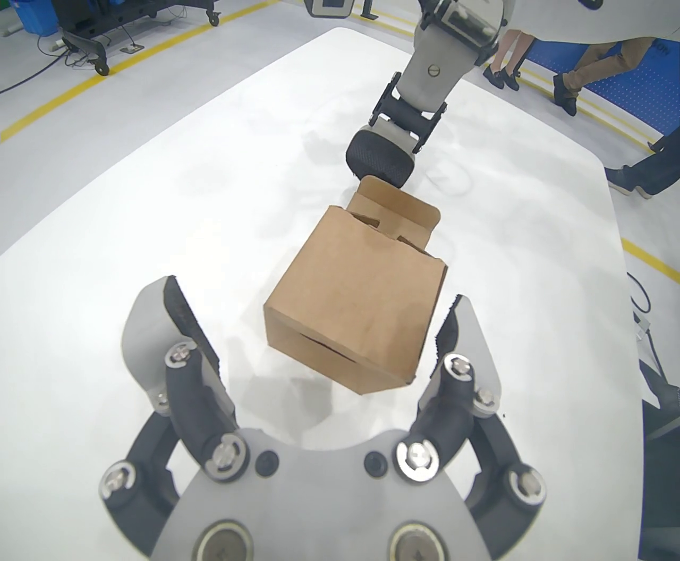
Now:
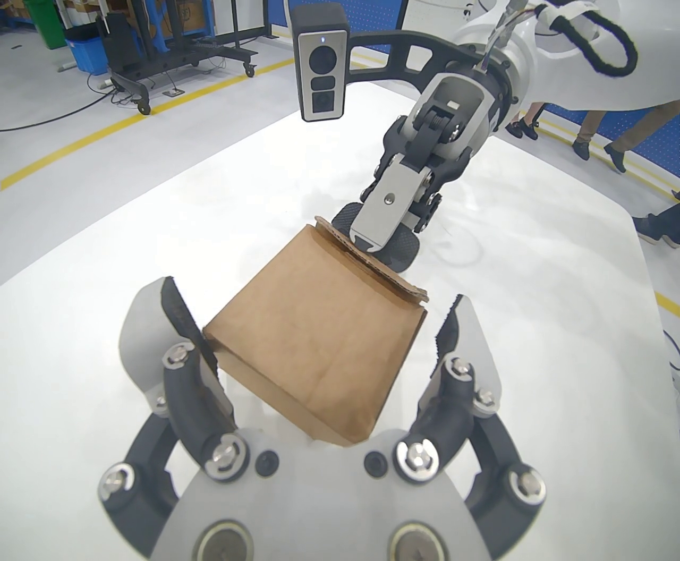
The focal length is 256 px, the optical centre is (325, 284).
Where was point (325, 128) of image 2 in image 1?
[310, 73]
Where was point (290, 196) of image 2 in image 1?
[282, 142]
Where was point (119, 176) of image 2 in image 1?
[84, 144]
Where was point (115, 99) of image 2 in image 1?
[69, 60]
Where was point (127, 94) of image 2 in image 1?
[82, 54]
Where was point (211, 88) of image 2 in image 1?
[172, 41]
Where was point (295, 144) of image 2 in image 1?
[281, 90]
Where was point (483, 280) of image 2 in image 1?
[469, 217]
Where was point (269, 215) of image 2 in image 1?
[264, 162]
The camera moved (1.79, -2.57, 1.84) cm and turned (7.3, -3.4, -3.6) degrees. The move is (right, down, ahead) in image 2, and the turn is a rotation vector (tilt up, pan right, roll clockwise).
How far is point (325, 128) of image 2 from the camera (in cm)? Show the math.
In image 1: (310, 73)
Lens distortion: too large to triangulate
Estimated depth: about 39.4 cm
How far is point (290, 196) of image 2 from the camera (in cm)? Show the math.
In image 1: (282, 142)
Lens distortion: small
With the camera's turn undone = (282, 142) rotated by (-7.3, 3.4, 3.6) degrees = (307, 181)
Disparity in x = 307 - 290 = 17 px
Pixels from centre = 307 - 325 = -18 px
Depth = (focal length * move right - pixels from centre * move ahead) / disparity = (256 * 1.79 - (-18) * 1.84) / 17 = (458.24 - (-33.12)) / 17 = 491.36 / 17 = 28.9 cm
